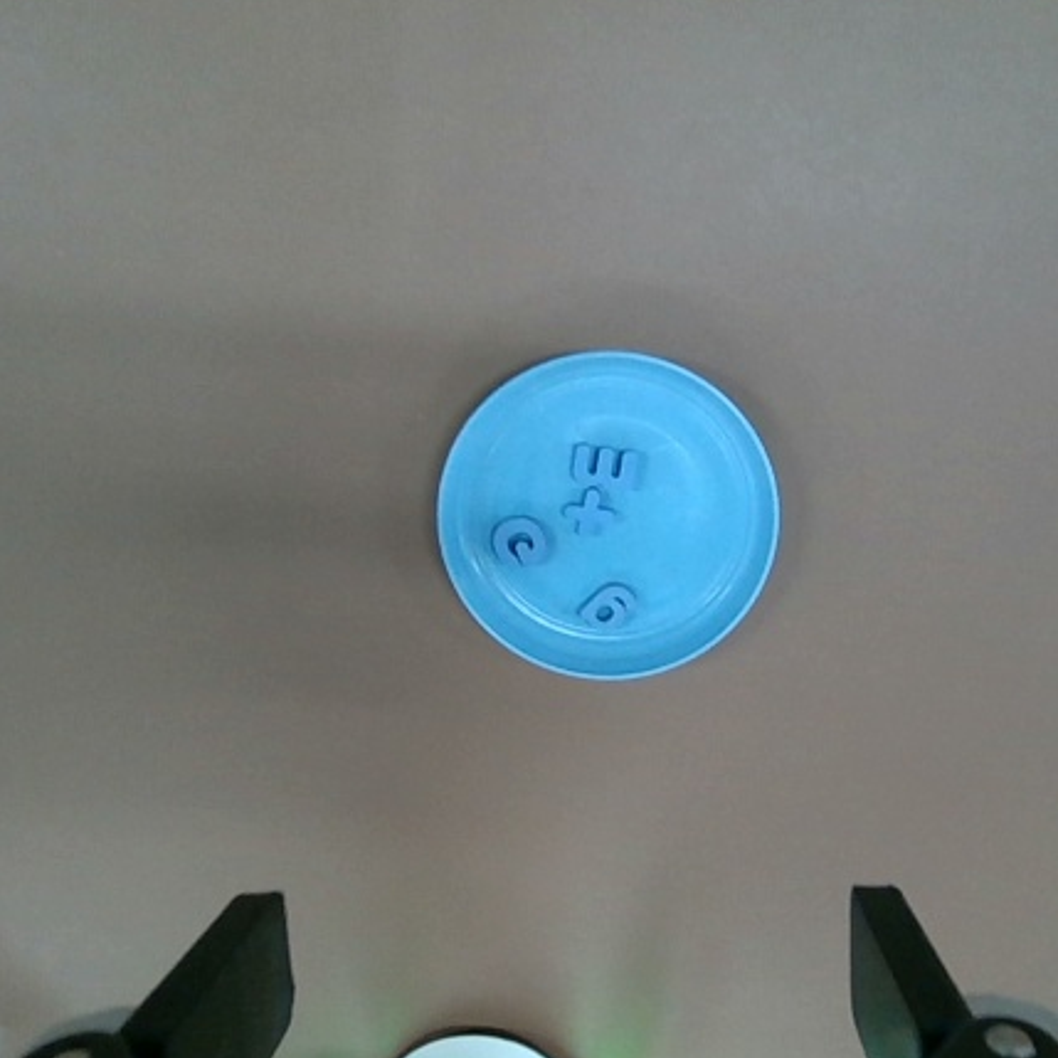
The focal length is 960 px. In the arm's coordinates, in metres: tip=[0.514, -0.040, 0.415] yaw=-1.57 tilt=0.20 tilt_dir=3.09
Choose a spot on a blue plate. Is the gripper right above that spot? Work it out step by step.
Blue plate: pixel (607, 482)
Spot straight below the gripper: (611, 444)
Error right in the image ≈ -0.003 m
Error up in the image ≈ -0.021 m
Image right, in the arm's axes = (cos(yaw), sin(yaw)) = (cos(-1.57), sin(-1.57)) = (0.001, -1.000)
Image up, in the arm's axes = (-sin(yaw), cos(yaw)) = (1.000, 0.001)
Move = error right * image right + error up * image up = -0.003 * (0.001, -1.000) + (-0.021) * (1.000, 0.001) = (-0.021, 0.003) m
Goal = tip + move = (0.514, -0.040) + (-0.021, 0.003) = (0.493, -0.037) m
Distance to move = sqrt((-0.021)^2 + 0.003^2) = 0.021 m
Lined up (within 0.02 m)? 0.021 >= 0.02, so no
